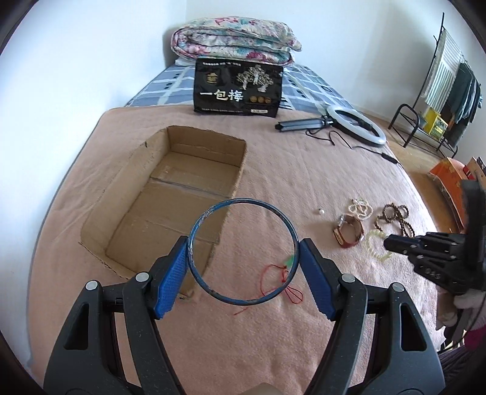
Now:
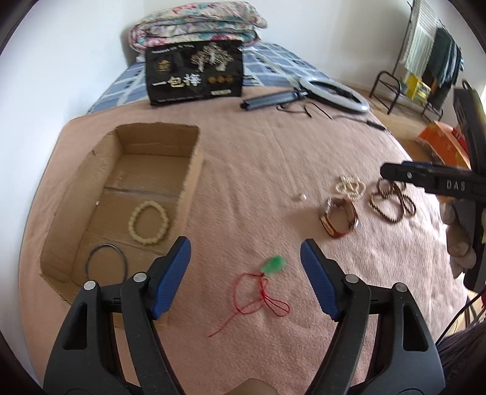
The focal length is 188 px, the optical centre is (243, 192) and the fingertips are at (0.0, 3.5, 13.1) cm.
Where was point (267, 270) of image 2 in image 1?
[288, 264]
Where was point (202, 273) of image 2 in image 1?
[236, 261]
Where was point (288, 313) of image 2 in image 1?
[301, 301]
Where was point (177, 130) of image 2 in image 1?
[226, 140]
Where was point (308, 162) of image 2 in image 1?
[328, 183]
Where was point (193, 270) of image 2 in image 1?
[228, 257]
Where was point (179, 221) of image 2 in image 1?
[220, 216]
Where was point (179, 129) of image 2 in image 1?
[227, 140]
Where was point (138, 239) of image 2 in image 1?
[181, 226]
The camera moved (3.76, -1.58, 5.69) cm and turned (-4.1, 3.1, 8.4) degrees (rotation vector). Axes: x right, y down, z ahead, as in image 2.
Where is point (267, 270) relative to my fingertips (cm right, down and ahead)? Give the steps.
In image 1: (288, 264)
Lens distortion: small
Without the rotation = (288, 264) rotated by (4.1, -3.1, -8.4) degrees = (285, 242)
Parallax in y = 242 − 270 = -28 px
Pixels from centre = 242 − 192 = 50 px
Depth = (focal length × move down − pixels from centre × move ahead) / parallax = (188 × (-1.58) − 50 × 5.69) / (-28) = (-297.04 − 284.5) / (-28) = -581.54 / (-28) = 20.8 cm
Right of the camera ≈ 2.8 cm
Down from the camera ≈ 9.2 cm
From the fingertips = (right, down, depth) − fingertips = (2.8, 9.2, 20.8) − (0.0, 3.5, 13.1) = (2.8, 5.7, 7.7) cm
Between the fingers? no
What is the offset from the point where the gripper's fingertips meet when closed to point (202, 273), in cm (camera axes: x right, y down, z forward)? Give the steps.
In image 1: (236, 261)
Lens distortion: too large to triangulate
Depth by eye ≈ 20.4 cm
Right of the camera ≈ -4.8 cm
Down from the camera ≈ 9.7 cm
From the fingertips = (right, down, depth) − fingertips = (-4.8, 9.7, 20.4) − (0.0, 3.5, 13.1) = (-4.8, 6.2, 7.3) cm
Between the fingers? no
